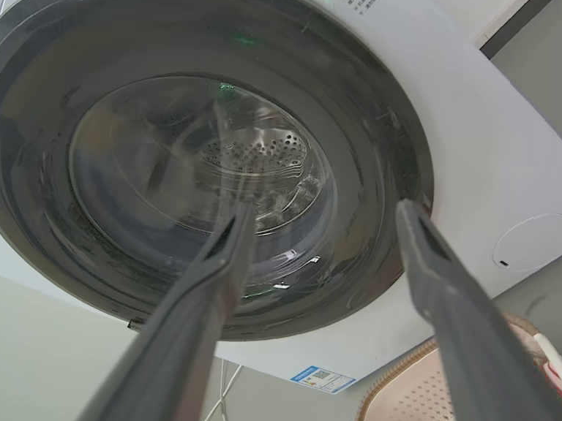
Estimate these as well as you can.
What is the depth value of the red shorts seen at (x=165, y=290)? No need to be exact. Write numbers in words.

no red shorts in view

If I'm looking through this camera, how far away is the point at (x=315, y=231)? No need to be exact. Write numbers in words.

forty-nine centimetres

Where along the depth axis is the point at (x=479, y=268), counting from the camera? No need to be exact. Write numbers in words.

fifty-one centimetres

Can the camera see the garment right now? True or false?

false

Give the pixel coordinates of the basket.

(x=399, y=408)

